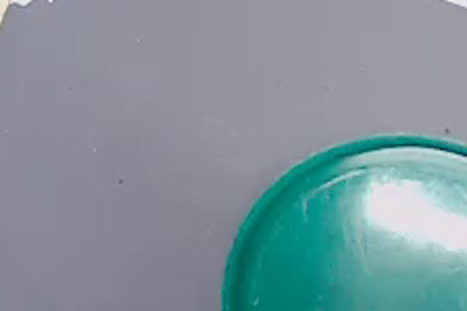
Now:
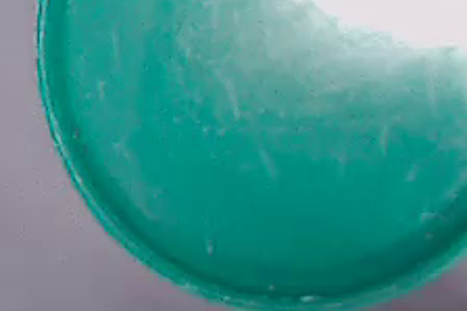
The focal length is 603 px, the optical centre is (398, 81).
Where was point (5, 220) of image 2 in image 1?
out of view
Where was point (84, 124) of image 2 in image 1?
out of view
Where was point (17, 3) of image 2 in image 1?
[182, 272]
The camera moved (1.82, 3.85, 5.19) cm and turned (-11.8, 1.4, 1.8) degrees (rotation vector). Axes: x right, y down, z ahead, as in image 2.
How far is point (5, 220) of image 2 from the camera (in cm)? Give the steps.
Match in image 1: out of view, so can't triangulate
Depth by eye ≈ 9.1 cm
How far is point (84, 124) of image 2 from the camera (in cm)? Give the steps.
Match in image 1: out of view, so can't triangulate
Depth by eye ≈ 8.3 cm
